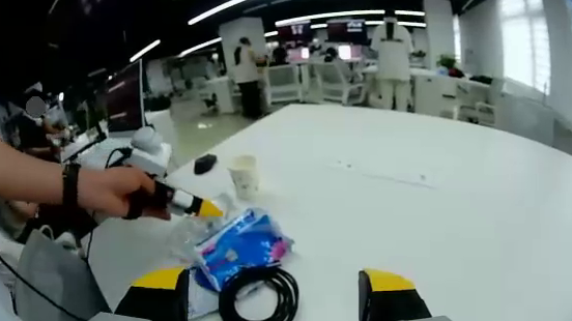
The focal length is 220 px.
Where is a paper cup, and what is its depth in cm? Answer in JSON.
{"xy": [242, 168], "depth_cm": 50.6}
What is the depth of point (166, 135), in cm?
191.7
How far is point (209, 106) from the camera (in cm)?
452.2
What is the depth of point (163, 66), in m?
4.65
